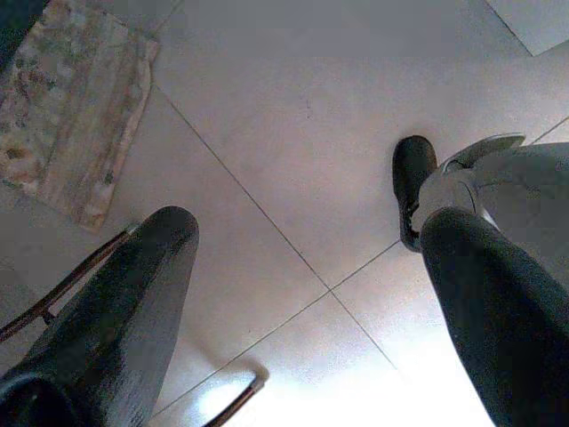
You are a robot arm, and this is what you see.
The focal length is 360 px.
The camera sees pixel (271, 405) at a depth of 27.4 inches.
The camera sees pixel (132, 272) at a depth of 2.7 inches.
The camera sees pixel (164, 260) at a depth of 2.9 inches.
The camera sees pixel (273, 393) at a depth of 27.2 inches.
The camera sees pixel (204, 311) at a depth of 27.1 inches.
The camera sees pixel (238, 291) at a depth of 26.3 inches.
